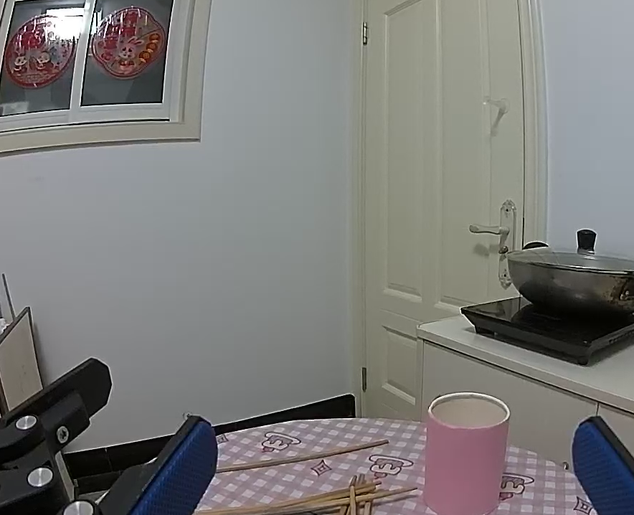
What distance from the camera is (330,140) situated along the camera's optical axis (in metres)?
1.89

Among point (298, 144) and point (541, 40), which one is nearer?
point (541, 40)

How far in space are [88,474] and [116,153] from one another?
1277mm

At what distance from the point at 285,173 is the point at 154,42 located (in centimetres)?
81.6

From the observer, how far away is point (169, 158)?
5.323 feet

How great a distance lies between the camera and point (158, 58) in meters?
1.63

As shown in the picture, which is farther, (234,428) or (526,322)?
(234,428)

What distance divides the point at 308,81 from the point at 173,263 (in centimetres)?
94.0

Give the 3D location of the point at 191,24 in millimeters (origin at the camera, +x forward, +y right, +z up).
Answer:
(1591, -546, 947)

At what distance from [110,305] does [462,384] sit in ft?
4.41

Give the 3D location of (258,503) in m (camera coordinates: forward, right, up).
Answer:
(0.415, -0.071, -0.255)

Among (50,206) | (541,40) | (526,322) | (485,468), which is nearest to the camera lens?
(485,468)

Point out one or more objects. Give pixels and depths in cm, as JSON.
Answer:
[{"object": "closed door", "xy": [444, 149], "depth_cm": 143.0}, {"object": "lidded wok", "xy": [582, 276], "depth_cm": 62.6}, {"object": "pink cylindrical holder", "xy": [466, 454], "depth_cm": 35.5}]

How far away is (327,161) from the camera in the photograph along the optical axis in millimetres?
1896

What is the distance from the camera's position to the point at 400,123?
5.363 feet

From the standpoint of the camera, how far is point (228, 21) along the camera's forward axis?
1.65m

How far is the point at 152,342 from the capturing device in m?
1.64

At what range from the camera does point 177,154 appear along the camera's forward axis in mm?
1635
